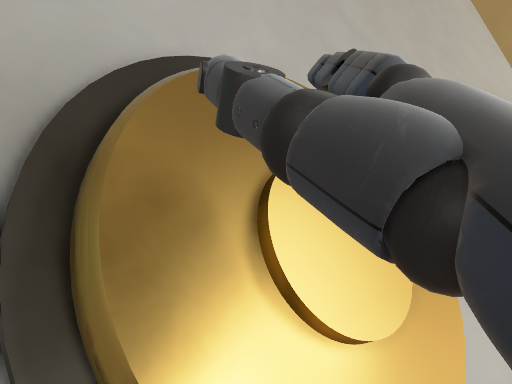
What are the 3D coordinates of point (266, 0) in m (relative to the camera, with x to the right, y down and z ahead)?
(0.010, -0.175, 0.407)

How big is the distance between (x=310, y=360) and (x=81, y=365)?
0.098 m

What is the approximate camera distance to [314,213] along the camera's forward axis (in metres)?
0.231

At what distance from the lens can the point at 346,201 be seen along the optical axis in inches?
3.15

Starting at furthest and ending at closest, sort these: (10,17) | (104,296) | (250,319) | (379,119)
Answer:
(10,17) > (250,319) > (104,296) > (379,119)

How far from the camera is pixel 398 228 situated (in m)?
0.072

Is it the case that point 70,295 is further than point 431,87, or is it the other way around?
point 70,295

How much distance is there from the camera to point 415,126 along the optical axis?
7.6 cm

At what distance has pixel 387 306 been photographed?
0.233m

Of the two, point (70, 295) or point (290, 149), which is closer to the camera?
point (290, 149)

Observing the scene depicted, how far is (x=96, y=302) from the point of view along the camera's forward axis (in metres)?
0.168

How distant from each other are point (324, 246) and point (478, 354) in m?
0.221

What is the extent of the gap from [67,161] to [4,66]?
0.063m

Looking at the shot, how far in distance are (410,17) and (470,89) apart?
598 millimetres

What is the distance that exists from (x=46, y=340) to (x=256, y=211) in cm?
10.6

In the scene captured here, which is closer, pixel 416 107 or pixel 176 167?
pixel 416 107

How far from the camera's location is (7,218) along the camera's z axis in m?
0.187

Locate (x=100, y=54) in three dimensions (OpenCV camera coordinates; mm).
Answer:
(-92, -82, 265)

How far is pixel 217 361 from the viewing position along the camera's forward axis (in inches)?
7.08

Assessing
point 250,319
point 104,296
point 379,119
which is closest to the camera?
point 379,119

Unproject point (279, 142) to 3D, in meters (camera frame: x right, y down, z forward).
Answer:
(0.005, -0.011, 0.096)

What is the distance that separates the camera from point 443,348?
271mm

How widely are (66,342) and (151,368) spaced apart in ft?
0.128
